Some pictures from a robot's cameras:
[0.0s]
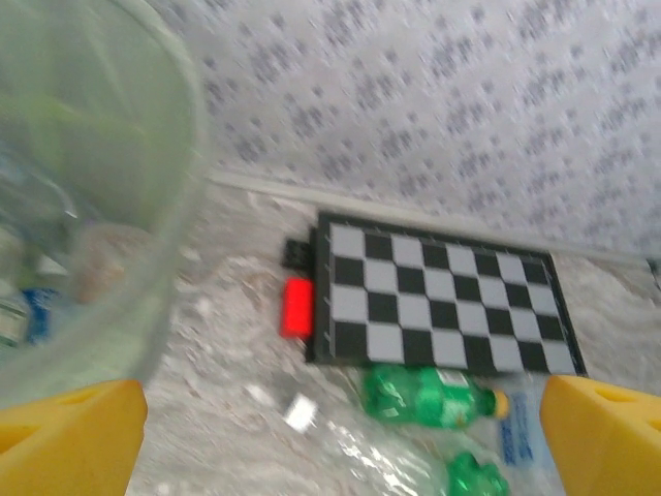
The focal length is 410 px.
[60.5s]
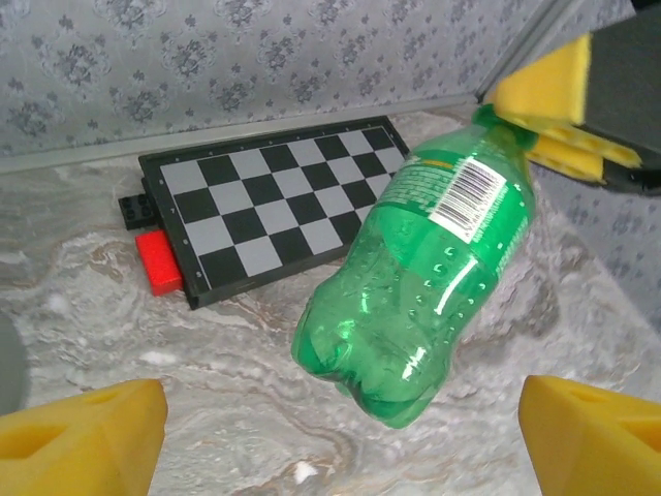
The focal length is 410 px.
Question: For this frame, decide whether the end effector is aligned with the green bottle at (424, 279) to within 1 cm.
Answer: no

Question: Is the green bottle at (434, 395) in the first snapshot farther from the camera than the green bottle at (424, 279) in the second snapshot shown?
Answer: yes

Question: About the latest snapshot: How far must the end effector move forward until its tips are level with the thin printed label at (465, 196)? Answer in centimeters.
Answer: 7.4

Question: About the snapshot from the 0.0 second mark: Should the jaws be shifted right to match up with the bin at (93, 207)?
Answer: no

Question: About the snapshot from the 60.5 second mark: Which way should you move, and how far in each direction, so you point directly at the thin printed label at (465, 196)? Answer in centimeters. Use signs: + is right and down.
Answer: 4.5, -2.5

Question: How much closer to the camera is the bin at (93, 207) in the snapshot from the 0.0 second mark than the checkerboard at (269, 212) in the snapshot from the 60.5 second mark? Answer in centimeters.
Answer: 8.8

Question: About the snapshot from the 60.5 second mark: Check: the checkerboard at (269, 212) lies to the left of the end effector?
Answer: yes

